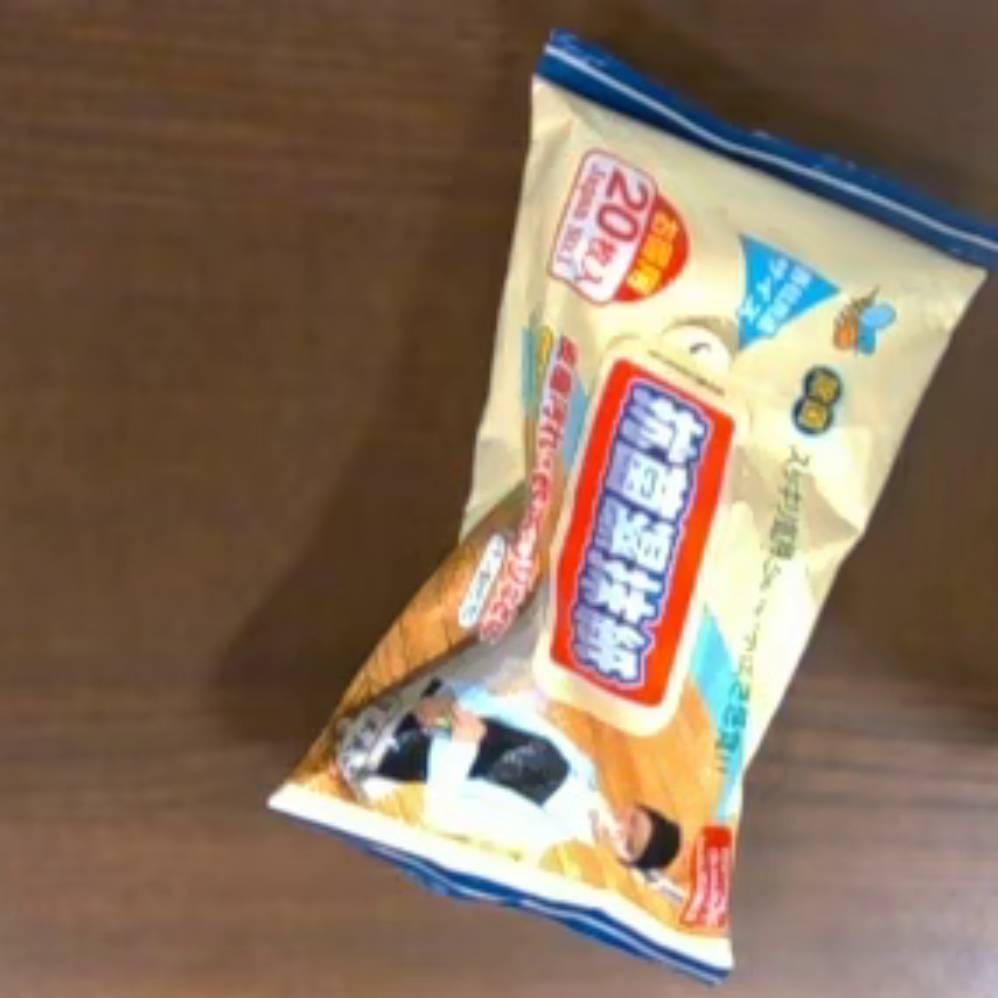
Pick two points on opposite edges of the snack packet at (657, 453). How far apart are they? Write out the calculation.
Actual span ≈ 21.8 cm
Opposite edges: (488, 898), (776, 142)
Apparent span = √((776 - 488)² + (898 - 142)²) = 809 px
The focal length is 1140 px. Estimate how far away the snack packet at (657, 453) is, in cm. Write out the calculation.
Depth = focal length · actual span / apparent span = 1140 · 21.8 / 809 = 30.7 cm
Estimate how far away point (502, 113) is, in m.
0.32
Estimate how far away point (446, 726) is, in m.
0.28
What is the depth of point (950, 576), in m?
0.34
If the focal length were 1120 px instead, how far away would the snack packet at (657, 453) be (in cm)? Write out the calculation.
Depth = focal length · actual span / apparent span = 1120 · 21.8 / 809 = 30.2 cm
